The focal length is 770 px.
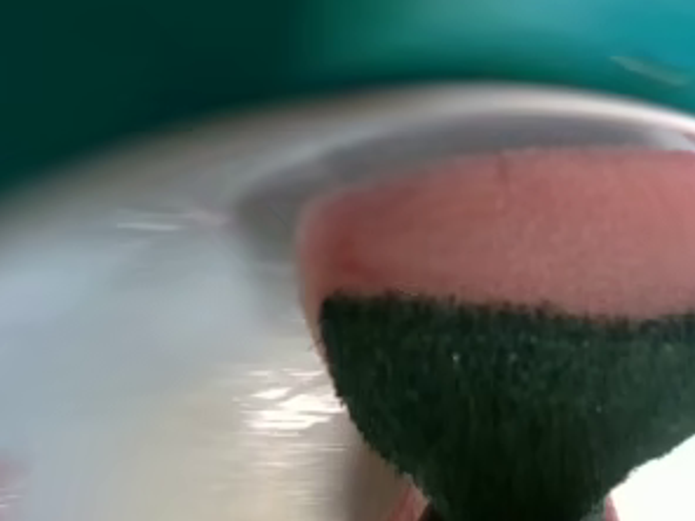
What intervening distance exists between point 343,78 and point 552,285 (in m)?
0.033

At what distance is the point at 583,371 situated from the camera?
0.241ft

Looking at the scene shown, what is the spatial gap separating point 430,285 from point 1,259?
0.164 feet

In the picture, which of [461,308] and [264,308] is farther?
[264,308]

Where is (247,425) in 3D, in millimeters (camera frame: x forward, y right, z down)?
(110, -13, 23)

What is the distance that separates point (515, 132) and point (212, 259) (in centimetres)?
4.0

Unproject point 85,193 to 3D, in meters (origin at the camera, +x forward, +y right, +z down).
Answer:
(0.092, -0.029, -0.008)

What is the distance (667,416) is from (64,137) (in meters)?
0.071

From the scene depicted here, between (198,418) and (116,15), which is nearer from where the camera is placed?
(116,15)

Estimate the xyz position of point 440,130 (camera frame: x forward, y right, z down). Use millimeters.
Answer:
(91, 11, -16)

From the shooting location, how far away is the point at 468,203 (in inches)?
3.43

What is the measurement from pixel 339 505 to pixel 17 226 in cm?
6.0

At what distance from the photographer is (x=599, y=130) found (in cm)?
9.3

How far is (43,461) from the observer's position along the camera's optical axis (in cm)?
10.9

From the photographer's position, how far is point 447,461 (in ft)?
0.245

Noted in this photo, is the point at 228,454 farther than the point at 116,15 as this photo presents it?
Yes

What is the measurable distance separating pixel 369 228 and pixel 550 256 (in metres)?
0.021

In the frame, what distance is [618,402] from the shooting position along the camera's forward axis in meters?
0.073

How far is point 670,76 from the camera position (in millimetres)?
91

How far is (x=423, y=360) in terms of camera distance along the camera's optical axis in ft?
0.251

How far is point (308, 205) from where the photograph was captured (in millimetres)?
94
